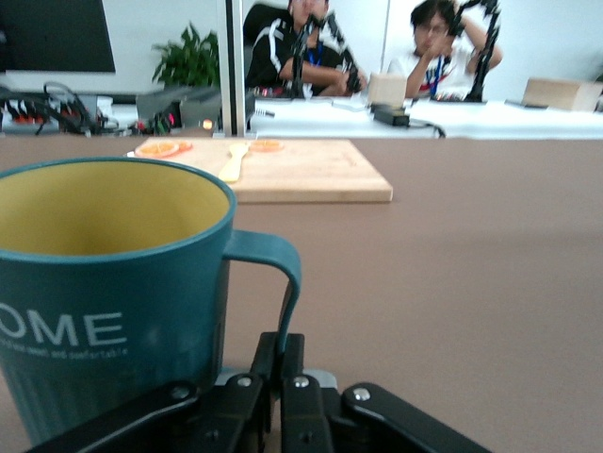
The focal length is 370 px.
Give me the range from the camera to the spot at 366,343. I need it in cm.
Looks like 21.8 centimeters.
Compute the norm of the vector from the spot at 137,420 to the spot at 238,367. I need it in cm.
approx 10.1 centimeters
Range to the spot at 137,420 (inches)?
About 3.8 inches.
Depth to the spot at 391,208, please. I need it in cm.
40.7 centimeters or so.
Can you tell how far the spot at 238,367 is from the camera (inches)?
7.7 inches from the camera.
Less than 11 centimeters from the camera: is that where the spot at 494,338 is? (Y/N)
N
